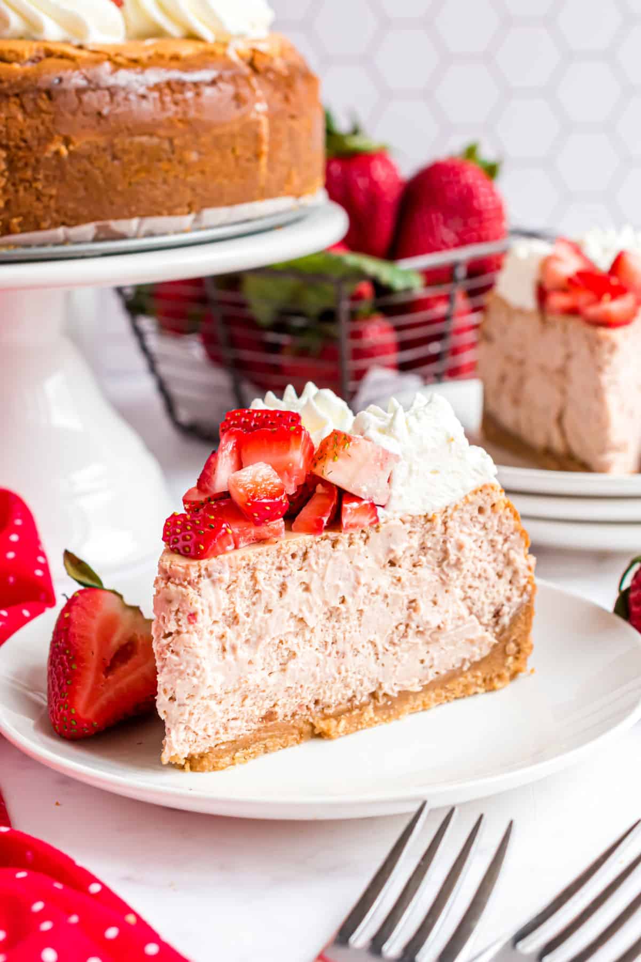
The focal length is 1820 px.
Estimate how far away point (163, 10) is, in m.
0.554
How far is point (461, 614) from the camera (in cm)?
49.8
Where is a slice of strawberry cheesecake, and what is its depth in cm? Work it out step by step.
Location: (334, 578)
Edges: (158, 699), (493, 468)
Size in pixels = sqrt((493 - 158)^2 + (699 - 468)^2) = 407 px
Real size ≈ 10.6 cm
Distance from the camera = focal length * real size / size in pixels = 1820 * 10.6 / 407 = 47.4 cm
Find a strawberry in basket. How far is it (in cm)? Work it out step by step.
Location: (452, 212)
Edges: (425, 282), (477, 144)
Size in pixels = sqrt((477 - 425)^2 + (282 - 144)^2) = 147 px
Real size ≈ 6.1 cm
Distance from the camera = focal length * real size / size in pixels = 1820 * 6.1 / 147 = 75.5 cm
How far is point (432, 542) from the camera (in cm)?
48.7
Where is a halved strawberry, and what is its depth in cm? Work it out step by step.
Location: (97, 659)
Edges: (95, 734), (97, 576)
Size in pixels = sqrt((97 - 95)^2 + (734 - 576)^2) = 158 px
Real size ≈ 4.0 cm
Distance from the camera = focal length * real size / size in pixels = 1820 * 4.0 / 158 = 46.1 cm
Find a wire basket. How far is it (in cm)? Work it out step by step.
Location: (273, 358)
Edges: (146, 358), (481, 309)
Size in pixels = sqrt((481 - 146)^2 + (358 - 309)^2) = 339 px
Real size ≈ 13.8 cm
Distance from the camera = focal length * real size / size in pixels = 1820 * 13.8 / 339 = 74.1 cm
